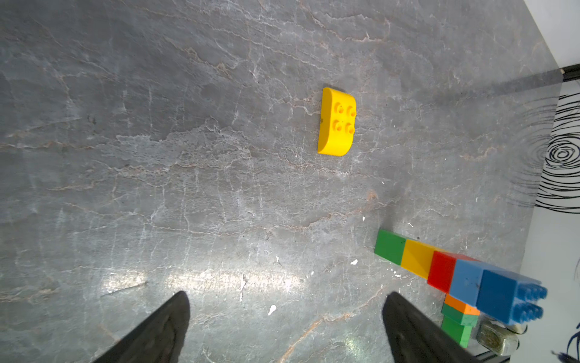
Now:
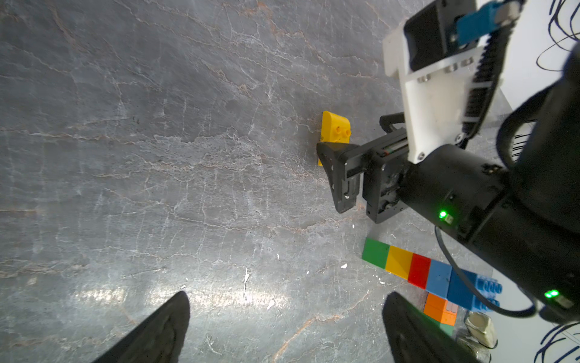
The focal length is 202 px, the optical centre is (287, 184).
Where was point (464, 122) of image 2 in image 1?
moved
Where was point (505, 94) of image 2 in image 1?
[548, 46]
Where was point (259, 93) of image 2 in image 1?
[242, 73]
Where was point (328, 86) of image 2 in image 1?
[328, 56]
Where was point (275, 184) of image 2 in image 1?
[269, 179]
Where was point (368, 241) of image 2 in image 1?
[382, 233]
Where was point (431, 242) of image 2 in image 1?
[454, 228]
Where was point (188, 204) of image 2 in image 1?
[167, 211]
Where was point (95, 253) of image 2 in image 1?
[64, 275]
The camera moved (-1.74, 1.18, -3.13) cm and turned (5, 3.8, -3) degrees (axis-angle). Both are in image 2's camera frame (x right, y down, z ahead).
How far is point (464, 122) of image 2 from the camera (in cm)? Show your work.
Same point in image 1: it moved, so can't triangulate
Depth ≈ 14.8 cm
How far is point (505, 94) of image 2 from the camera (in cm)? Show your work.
Same point in image 1: (548, 46)
Lens distortion: small, but non-square pixels can throw off triangulation
Depth ≈ 60.3 cm
